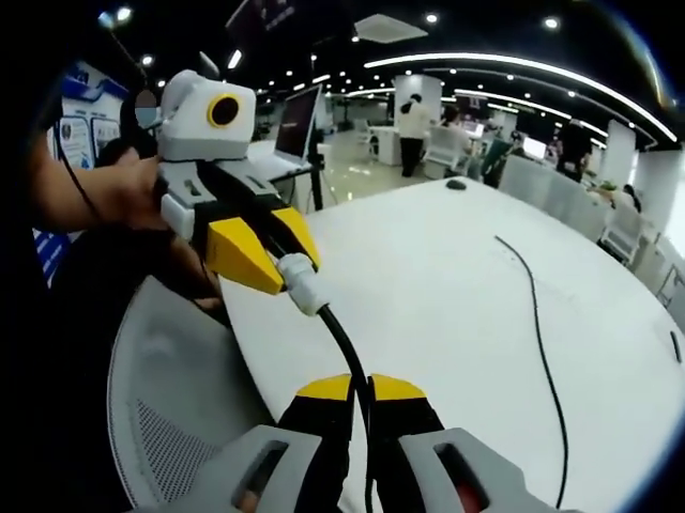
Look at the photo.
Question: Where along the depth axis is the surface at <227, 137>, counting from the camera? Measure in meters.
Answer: 0.132 meters

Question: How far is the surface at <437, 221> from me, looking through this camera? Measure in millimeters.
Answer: 625 millimeters

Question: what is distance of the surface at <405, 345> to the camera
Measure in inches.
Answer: 12.4 inches

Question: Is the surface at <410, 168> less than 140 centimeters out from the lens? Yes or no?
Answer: no

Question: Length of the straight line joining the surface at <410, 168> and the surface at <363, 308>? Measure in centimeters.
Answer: 354.4 centimeters

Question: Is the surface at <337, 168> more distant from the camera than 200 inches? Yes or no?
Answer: no

